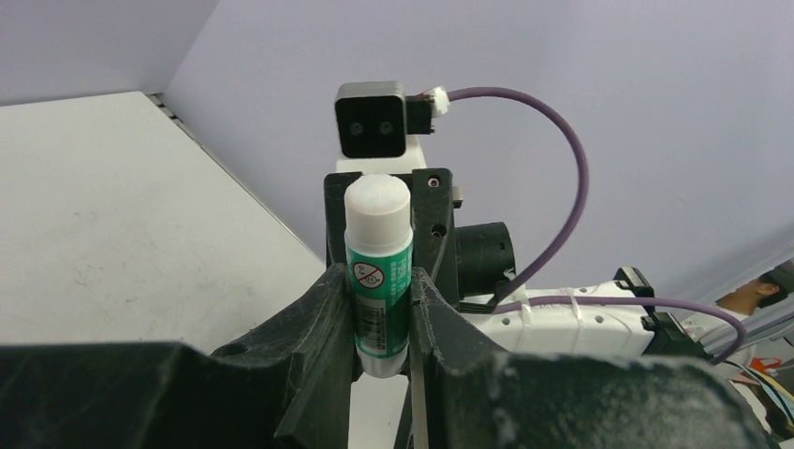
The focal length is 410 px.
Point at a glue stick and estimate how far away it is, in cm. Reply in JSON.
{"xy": [378, 233], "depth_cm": 10.6}
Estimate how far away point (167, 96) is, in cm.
77.7
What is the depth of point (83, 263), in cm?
45.5
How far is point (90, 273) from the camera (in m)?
0.454
